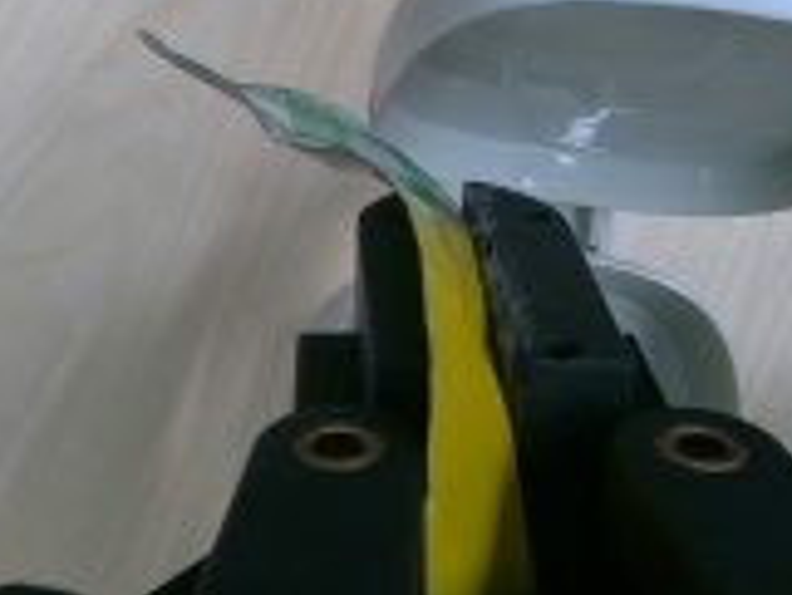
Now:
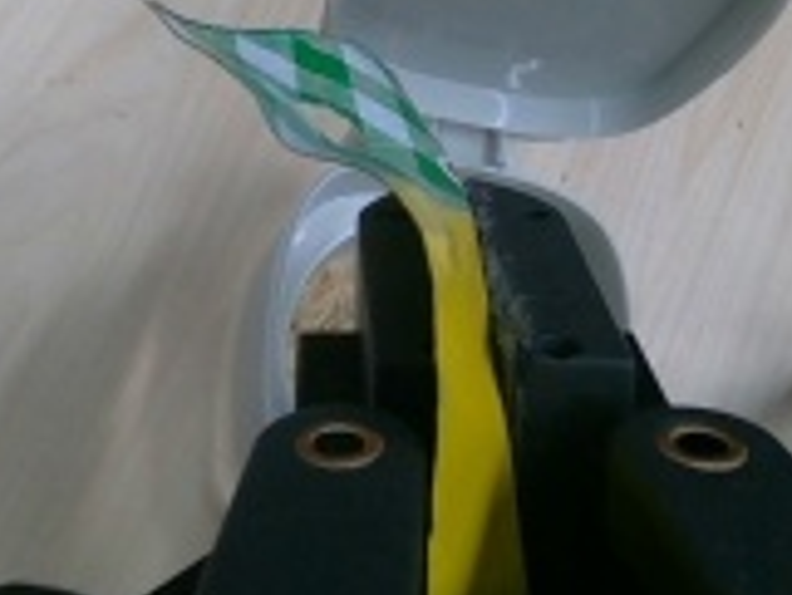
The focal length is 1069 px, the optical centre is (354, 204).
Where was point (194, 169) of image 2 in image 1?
[249, 161]
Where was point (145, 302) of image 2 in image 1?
[198, 317]
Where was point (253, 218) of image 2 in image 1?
[316, 216]
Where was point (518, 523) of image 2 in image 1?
on the gripper
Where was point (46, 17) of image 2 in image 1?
out of view
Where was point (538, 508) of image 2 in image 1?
on the gripper
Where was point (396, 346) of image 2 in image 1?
on the gripper
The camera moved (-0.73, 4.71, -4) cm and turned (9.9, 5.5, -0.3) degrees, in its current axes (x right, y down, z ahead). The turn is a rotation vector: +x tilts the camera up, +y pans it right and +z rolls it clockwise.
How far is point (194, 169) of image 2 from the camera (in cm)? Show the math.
Match in image 1: (249, 161)
Lens distortion: small
Corrected for the turn = (249, 161) rotated by (-9.9, -5.5, 0.3) degrees = (142, 347)
Shift in y = 347 - 169 = 178 px
Pixels from centre = 347 - 204 = 143 px
Depth = (focal length * move down - pixels from centre * move ahead) / shift = (1069 * 4.71 - 143 * (-4)) / 178 = (5034.99 - (-572)) / 178 = 5606.99 / 178 = 31.5 cm
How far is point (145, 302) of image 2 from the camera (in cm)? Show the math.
Match in image 1: (198, 317)
Lens distortion: small
Corrected for the turn = (198, 317) rotated by (-9.9, -5.5, 0.3) degrees = (83, 512)
Shift in y = 512 - 302 = 210 px
Pixels from centre = 512 - 204 = 308 px
Depth = (focal length * move down - pixels from centre * move ahead) / shift = (1069 * 4.71 - 308 * (-4)) / 210 = (5034.99 - (-1232)) / 210 = 6266.99 / 210 = 29.8 cm
